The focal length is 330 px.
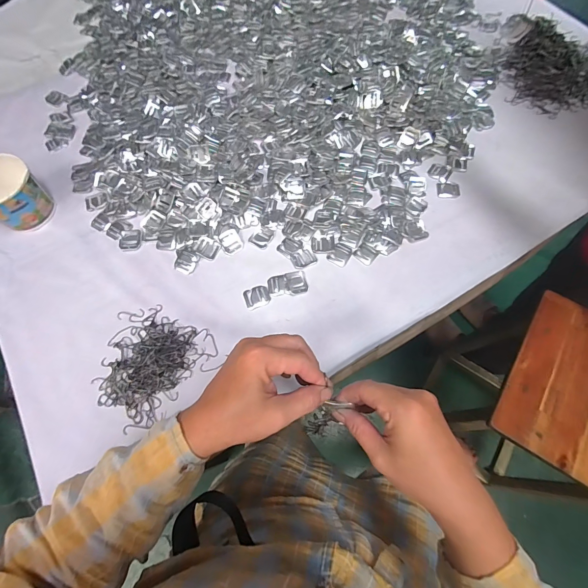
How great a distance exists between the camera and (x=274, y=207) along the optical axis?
1.729 feet

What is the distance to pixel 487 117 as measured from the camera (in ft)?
1.941

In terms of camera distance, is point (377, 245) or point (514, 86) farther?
point (514, 86)

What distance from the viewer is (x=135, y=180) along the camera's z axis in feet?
1.740

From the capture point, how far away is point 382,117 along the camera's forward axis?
582 millimetres

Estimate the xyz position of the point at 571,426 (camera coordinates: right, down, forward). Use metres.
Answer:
(0.459, 0.219, 0.550)

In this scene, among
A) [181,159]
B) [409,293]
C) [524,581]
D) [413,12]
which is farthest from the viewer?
[413,12]

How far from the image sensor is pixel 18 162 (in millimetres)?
466

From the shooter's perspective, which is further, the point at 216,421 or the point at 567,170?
the point at 567,170

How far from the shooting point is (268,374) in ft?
0.849

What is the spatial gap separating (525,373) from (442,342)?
21.59 inches

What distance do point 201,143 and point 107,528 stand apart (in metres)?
0.520

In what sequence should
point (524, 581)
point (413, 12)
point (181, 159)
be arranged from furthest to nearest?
1. point (413, 12)
2. point (181, 159)
3. point (524, 581)

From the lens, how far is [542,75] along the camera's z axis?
621mm

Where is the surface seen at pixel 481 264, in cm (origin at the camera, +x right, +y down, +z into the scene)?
(27.2, -4.2, 48.2)

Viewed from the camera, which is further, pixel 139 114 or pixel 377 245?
pixel 139 114

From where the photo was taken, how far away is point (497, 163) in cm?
55.6

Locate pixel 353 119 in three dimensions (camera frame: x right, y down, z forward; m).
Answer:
(0.104, -0.307, 0.584)

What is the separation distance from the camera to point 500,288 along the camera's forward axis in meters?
1.098

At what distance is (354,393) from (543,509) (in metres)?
1.131

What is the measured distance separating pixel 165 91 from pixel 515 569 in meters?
0.776

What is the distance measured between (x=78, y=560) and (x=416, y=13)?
3.276ft

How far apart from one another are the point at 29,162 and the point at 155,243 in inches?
11.43
